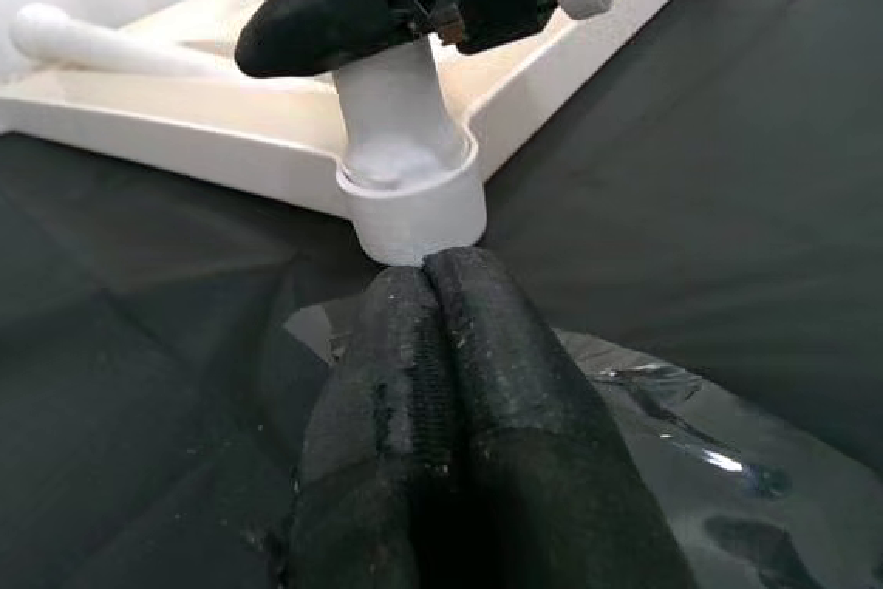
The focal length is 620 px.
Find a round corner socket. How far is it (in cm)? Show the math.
Location: (410, 224)
Endpoints: (353, 221), (482, 190)
Apparent span = √((482 − 353)² + (221 − 190)²) = 133 px
Physical span ≈ 4.8 cm
Depth = focal length × physical span ÷ apparent span = 620 × 4.8 ÷ 133 = 22.4 cm
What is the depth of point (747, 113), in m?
0.257
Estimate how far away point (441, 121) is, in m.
0.212
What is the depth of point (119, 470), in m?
0.178
